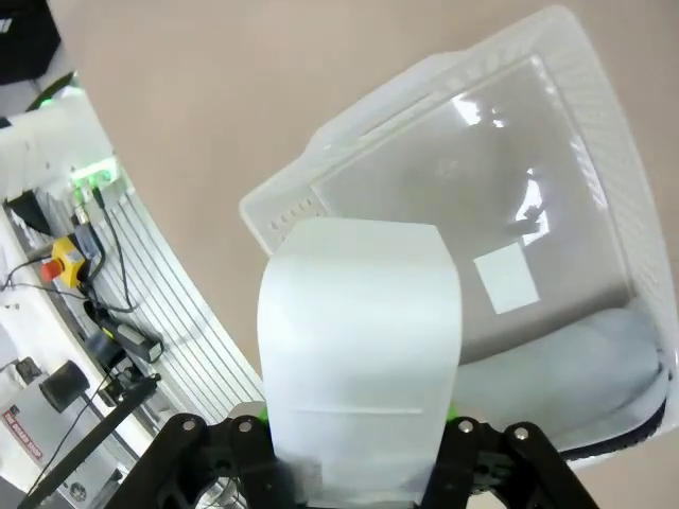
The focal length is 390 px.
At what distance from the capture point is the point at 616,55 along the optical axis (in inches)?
6.33

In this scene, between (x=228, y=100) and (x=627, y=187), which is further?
(x=228, y=100)

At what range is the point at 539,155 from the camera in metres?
0.212

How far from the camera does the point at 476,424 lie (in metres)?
0.101

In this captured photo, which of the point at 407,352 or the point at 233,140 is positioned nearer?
the point at 407,352

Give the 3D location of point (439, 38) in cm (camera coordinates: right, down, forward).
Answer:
(6.6, -14.2, 20.7)

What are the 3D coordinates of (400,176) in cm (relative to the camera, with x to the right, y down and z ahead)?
(4.6, -6.2, 26.0)

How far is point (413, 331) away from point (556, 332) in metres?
0.220

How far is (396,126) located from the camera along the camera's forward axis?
0.246 meters

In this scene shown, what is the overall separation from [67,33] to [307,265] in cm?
50.4

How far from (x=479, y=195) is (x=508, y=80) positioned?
0.259 ft

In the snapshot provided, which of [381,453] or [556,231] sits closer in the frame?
[381,453]

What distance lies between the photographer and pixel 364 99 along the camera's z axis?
24.7 centimetres

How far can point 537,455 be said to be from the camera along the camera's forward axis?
0.287 ft

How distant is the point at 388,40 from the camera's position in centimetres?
22.0

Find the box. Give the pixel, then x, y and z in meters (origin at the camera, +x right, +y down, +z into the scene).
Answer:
(361, 350), at (0.006, 0.017, 0.079)

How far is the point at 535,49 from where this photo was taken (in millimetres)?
184

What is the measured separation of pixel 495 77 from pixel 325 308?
20.3cm

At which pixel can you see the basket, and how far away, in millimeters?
[594, 138], 190 millimeters
